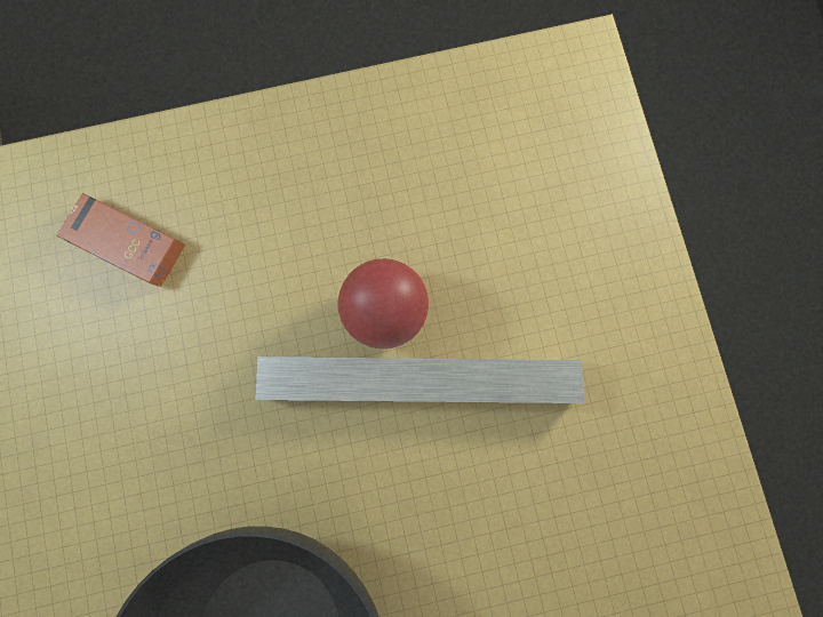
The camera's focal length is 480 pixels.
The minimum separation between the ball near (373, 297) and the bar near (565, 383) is 0.7 cm.
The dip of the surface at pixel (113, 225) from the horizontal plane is 0°.
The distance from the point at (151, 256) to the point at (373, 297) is 16.0 cm.
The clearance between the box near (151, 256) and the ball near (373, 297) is 11.9 cm.
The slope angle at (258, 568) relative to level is 1°.
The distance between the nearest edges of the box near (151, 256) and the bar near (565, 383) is 8.9 cm.
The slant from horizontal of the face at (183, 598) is 42°.
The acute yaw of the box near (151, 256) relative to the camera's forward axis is 63°.
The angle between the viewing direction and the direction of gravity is 7°.
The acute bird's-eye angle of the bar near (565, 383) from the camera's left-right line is 1°.
